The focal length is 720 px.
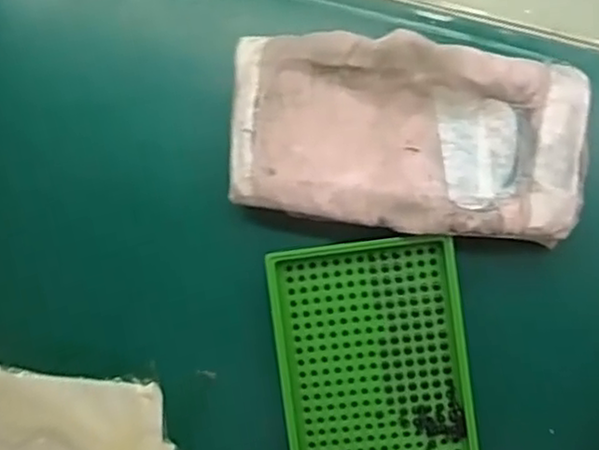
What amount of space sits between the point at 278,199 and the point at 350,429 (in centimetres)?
12.1

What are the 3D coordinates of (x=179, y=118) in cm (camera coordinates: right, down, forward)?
(-6.1, -5.5, 37.5)

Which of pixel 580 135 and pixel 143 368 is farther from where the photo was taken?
pixel 143 368

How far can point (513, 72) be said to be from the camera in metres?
0.326

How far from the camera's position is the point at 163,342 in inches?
14.84

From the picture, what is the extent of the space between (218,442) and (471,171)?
0.620 ft

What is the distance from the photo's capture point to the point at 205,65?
37.1 centimetres

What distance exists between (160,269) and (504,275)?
0.178 m

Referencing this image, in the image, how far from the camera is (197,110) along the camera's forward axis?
0.374m

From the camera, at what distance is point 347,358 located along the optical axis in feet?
1.170

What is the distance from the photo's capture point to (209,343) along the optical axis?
14.69 inches

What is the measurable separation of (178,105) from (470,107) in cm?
14.8

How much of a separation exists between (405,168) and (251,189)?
0.075 metres

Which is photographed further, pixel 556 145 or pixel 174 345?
pixel 174 345

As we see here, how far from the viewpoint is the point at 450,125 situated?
34.9cm

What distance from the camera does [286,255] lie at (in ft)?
1.144

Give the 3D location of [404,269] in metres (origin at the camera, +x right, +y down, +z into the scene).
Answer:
(0.052, 0.022, 0.353)

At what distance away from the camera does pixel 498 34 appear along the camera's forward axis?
36.0 cm

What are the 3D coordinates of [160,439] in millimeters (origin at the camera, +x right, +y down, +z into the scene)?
(-72, 111, 377)

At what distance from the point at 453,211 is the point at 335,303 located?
0.075 m
